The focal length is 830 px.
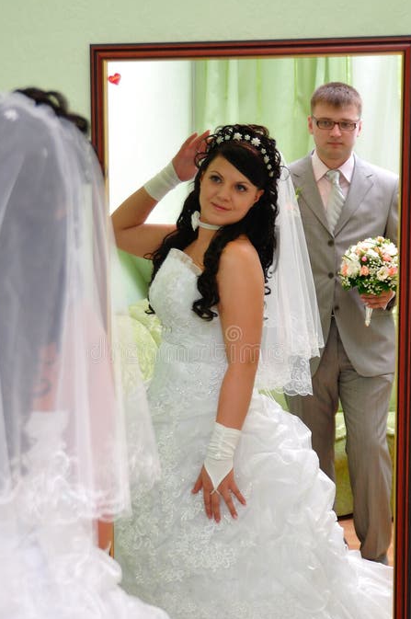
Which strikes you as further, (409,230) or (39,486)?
(409,230)

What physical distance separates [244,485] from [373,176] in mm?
797

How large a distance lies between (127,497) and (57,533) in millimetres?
136

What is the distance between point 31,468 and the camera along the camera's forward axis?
1.32 meters

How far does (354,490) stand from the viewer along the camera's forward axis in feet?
6.41

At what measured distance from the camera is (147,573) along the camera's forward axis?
2.05m

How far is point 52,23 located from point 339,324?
1.01 meters

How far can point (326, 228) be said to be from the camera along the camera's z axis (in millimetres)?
1927

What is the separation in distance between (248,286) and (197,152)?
34 centimetres

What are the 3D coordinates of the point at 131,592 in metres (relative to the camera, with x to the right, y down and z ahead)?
(-0.19, 0.72, 2.07)

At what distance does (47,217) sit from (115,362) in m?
0.34

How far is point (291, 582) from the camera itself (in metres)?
1.99

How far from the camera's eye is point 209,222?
1.99 m

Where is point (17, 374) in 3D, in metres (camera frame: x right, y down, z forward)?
(-0.30, 0.10, 1.31)

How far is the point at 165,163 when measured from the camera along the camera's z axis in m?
1.99

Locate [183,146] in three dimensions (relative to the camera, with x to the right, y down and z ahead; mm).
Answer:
(-53, -386, 1975)

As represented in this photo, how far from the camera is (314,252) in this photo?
6.35 feet

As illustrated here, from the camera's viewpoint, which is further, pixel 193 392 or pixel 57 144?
pixel 193 392

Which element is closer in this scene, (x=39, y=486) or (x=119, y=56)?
(x=39, y=486)

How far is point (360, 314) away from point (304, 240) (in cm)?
22

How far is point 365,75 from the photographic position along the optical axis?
6.23 feet
